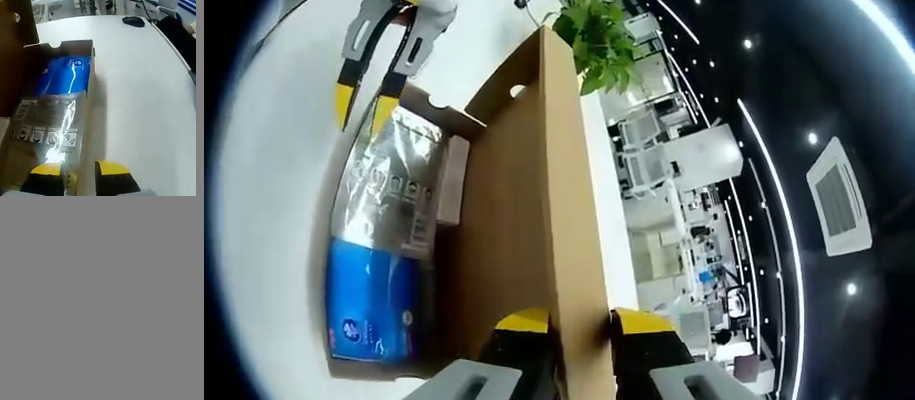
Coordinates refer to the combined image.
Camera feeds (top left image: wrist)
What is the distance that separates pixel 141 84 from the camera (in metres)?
0.280

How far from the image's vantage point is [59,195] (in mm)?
56

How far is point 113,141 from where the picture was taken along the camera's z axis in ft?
0.674

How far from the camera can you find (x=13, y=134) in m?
0.145

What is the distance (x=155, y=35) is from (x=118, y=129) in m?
0.420

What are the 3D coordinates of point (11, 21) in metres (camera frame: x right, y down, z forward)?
(-0.155, -0.151, 0.175)

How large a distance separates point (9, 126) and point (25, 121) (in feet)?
0.092

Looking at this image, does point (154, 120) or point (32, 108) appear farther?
point (154, 120)

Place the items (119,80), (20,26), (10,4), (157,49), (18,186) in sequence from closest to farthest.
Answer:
(18,186) → (10,4) → (20,26) → (119,80) → (157,49)

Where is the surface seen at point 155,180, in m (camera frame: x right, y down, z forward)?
(0.097, 0.127, 0.163)

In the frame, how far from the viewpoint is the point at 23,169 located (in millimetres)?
119

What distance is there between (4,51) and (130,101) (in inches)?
10.03

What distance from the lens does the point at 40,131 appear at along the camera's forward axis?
151mm

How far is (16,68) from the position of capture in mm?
214

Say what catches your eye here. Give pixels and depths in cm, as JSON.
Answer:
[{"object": "white table", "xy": [145, 96], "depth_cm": 26.0}, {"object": "black mouse", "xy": [131, 22], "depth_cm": 47.4}, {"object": "brown shoe box", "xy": [85, 47], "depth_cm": 23.9}]

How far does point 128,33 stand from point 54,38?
0.278 meters

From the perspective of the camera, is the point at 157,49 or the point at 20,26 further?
the point at 157,49

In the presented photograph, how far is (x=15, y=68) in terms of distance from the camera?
0.210 metres
